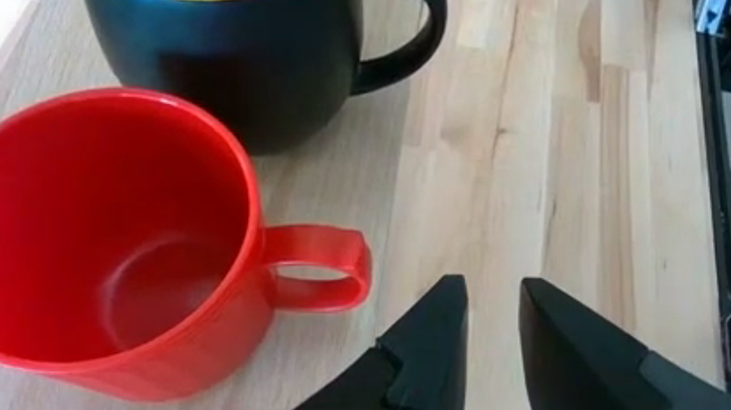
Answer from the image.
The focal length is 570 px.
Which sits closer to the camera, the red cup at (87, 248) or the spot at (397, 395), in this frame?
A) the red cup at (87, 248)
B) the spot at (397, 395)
B)
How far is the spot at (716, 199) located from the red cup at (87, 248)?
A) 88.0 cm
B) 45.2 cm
B)
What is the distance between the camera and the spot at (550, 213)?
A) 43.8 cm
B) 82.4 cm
A)
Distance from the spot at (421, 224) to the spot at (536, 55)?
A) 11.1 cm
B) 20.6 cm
B)
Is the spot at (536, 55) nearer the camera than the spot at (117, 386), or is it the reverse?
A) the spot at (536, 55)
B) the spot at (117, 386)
B)
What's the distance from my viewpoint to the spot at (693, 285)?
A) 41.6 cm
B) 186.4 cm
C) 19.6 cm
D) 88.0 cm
A)
